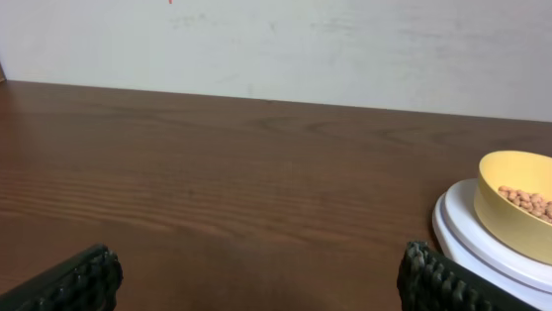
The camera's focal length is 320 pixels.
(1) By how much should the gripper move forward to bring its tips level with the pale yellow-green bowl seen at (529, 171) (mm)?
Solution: Approx. 214 millimetres.
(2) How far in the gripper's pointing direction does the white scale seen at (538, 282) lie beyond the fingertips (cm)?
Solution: Approx. 11.4 centimetres.
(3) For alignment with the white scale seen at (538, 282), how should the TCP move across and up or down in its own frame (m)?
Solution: Right by 0.223 metres / down by 0.136 metres.
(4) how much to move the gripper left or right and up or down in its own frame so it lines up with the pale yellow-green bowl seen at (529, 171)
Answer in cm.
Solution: Right by 27.4 centimetres / down by 9.0 centimetres.
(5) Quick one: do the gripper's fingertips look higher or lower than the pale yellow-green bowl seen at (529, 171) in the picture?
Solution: Lower.
